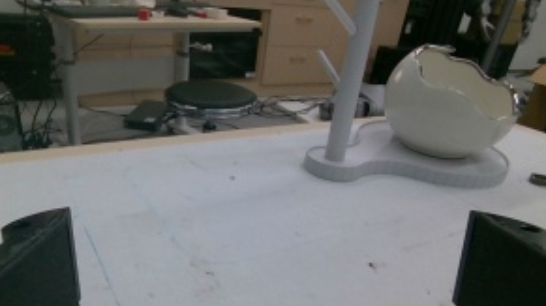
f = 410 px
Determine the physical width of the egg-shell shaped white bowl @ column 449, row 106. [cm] Just about 12.5 cm.
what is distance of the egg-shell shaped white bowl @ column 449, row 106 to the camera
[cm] I'd estimate 39.5 cm.
